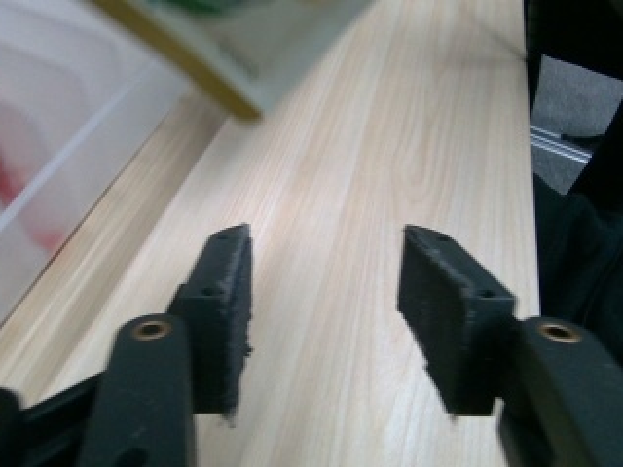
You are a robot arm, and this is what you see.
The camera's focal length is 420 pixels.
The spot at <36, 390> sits 148 mm from the camera.
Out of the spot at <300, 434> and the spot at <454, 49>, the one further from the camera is the spot at <454, 49>.
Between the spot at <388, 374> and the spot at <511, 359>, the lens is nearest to the spot at <511, 359>.
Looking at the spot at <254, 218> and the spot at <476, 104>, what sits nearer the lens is the spot at <254, 218>.
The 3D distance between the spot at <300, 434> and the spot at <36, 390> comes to 99 mm.
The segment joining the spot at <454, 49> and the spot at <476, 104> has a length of 61 mm.
